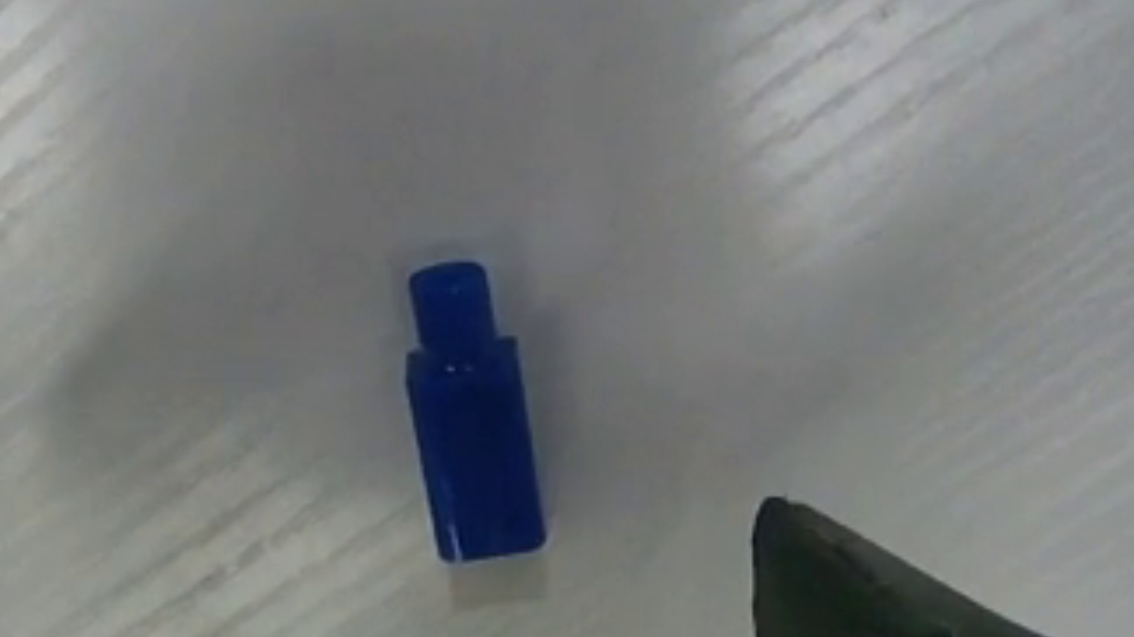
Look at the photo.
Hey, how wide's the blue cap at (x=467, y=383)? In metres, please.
0.012 m
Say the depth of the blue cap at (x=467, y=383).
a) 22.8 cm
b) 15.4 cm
b
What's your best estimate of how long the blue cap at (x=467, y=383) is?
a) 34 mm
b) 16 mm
a
